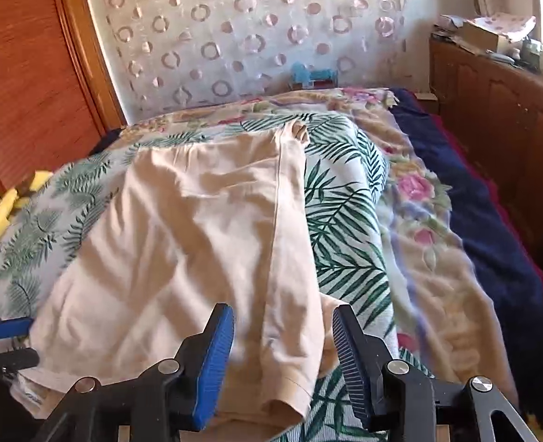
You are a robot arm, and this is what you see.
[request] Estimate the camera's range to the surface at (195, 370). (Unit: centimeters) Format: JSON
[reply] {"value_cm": 7.4}
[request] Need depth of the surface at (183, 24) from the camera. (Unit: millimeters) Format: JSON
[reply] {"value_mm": 1651}
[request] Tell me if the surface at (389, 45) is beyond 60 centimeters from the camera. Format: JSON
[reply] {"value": true}
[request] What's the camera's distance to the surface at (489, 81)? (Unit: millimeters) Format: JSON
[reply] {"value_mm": 1008}
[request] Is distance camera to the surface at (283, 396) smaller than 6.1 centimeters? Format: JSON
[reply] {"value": false}
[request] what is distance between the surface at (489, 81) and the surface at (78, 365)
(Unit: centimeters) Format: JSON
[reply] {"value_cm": 165.4}
